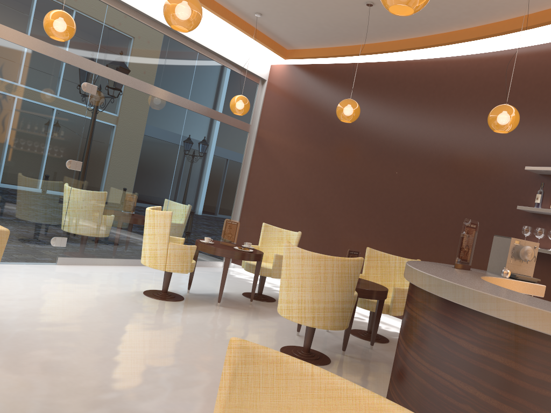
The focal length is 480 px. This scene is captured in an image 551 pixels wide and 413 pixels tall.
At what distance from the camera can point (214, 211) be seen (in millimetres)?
8299

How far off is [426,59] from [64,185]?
17.2 feet

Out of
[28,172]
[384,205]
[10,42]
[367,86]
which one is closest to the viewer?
[10,42]

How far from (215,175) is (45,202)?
2965 millimetres

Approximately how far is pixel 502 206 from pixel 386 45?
2.94 m

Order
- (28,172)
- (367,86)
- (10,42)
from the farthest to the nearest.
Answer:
(367,86) > (28,172) > (10,42)

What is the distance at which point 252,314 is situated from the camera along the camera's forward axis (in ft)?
18.3

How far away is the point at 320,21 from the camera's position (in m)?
6.79

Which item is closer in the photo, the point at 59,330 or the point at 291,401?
the point at 291,401

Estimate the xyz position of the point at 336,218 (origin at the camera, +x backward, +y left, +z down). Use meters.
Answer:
(-7.55, -0.97, 0.18)

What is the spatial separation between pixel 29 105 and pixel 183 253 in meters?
2.51

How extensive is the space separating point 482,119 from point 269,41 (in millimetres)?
3668

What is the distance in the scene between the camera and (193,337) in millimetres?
4297

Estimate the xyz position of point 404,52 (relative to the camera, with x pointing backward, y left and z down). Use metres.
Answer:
(-7.03, -1.90, -2.26)

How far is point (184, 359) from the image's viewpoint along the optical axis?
3.71 meters

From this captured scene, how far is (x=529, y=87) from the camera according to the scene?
18.7ft

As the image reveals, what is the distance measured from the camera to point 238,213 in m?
8.75

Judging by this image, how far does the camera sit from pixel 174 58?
23.2 feet

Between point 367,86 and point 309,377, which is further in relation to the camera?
point 367,86

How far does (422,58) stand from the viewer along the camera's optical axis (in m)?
7.10

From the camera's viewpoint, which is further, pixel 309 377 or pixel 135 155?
pixel 135 155

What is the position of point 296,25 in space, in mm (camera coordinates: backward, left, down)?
(-7134, -318, -2707)

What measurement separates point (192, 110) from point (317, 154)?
215 centimetres
